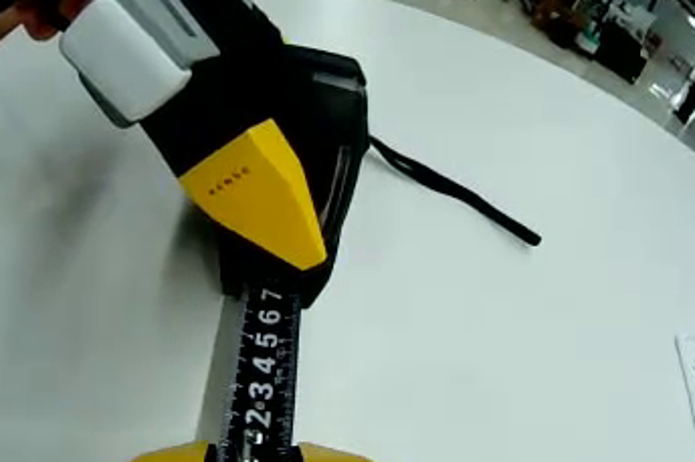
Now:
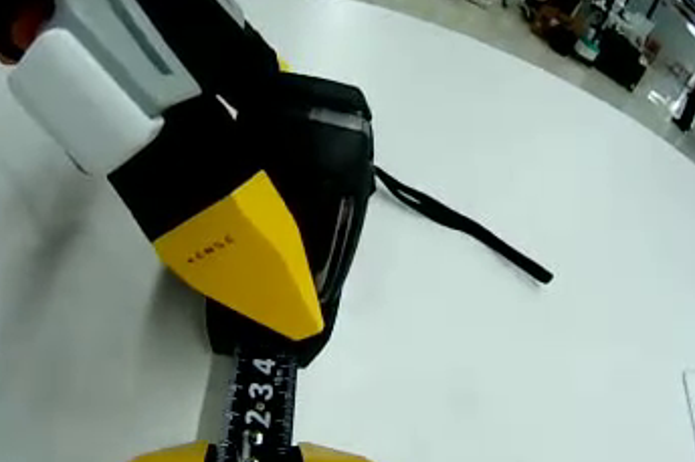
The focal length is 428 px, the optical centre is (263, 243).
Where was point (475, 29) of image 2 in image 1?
[475, 21]
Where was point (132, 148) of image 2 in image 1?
[167, 93]
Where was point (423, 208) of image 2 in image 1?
[414, 174]
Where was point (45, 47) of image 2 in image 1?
[95, 11]
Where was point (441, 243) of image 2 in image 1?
[432, 207]
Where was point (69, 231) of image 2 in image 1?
[90, 192]
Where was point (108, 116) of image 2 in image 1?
[148, 65]
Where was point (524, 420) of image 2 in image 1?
[515, 369]
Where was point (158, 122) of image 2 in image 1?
[187, 73]
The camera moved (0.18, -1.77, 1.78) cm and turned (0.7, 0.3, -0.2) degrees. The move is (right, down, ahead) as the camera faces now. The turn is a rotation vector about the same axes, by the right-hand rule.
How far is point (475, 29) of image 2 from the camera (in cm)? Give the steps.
In image 1: (475, 21)
Lens distortion: too large to triangulate
Depth ≈ 262.2 cm
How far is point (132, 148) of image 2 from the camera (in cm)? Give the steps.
In image 1: (167, 93)
Lens distortion: too large to triangulate
Depth ≈ 8.4 cm
